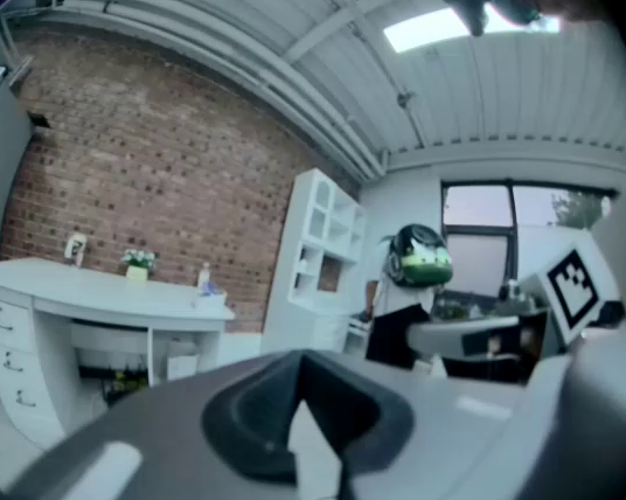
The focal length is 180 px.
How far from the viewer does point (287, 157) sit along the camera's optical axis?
163.8 cm

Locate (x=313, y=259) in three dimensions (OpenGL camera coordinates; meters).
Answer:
(0.006, -0.088, -1.561)

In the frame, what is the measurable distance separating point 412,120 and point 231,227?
7.652 ft

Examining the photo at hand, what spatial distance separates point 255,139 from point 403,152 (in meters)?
2.032

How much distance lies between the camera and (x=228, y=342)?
121.6 centimetres

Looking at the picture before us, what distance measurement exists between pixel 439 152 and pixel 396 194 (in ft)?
2.681

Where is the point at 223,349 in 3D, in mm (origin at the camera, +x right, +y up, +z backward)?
(-709, -798, -1175)

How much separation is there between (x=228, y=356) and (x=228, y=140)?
175.4 centimetres

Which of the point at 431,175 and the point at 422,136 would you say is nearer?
the point at 422,136

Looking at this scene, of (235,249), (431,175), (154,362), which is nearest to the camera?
(154,362)

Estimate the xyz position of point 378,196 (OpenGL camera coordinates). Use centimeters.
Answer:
(93.8, 75.9, -241.1)

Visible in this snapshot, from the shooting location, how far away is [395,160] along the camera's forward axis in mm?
2305

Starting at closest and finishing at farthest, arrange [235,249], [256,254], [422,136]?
[235,249] → [256,254] → [422,136]

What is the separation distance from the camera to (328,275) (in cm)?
205.0

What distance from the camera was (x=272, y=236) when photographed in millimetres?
1548

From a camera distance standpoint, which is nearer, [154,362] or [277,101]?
[154,362]

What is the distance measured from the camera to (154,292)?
0.664 m

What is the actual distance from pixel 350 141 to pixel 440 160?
3.884 ft

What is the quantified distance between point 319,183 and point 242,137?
784 mm

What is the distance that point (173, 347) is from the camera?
81.2cm

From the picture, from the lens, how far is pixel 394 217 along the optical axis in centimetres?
219.5

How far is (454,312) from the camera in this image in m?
1.652
